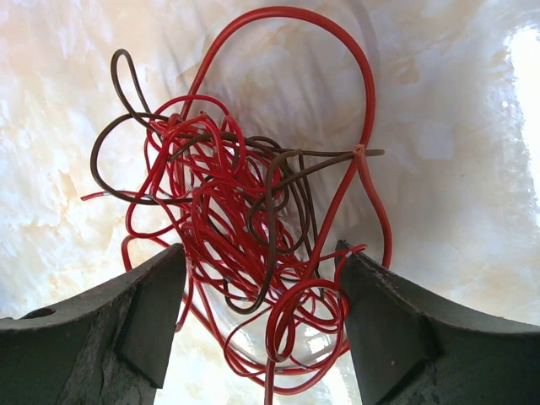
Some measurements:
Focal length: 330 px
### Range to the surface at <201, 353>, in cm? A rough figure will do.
23 cm.

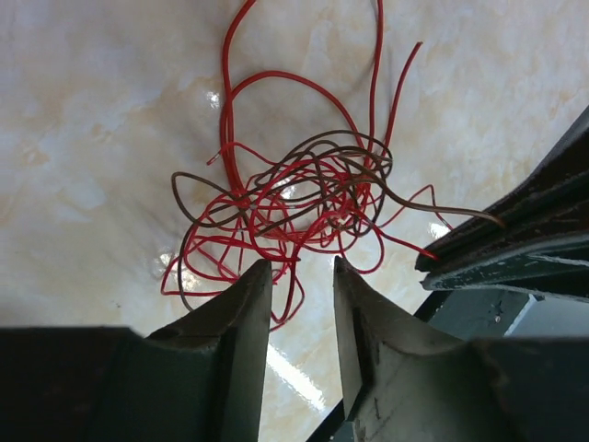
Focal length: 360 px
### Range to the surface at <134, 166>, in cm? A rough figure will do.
18 cm.

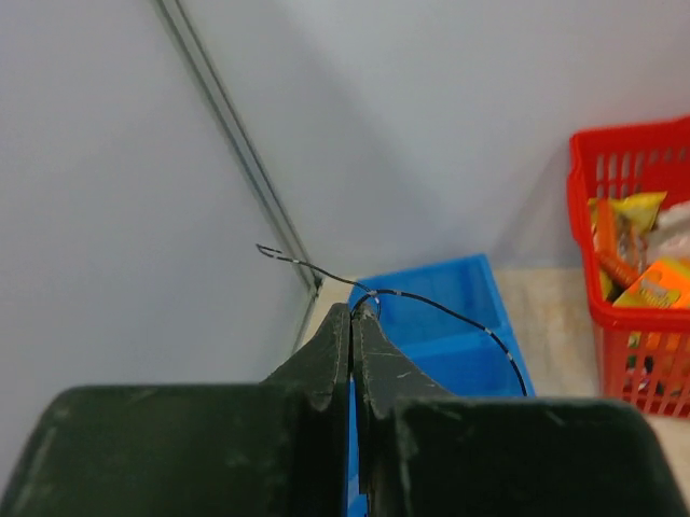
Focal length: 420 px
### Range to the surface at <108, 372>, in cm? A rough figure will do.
45 cm.

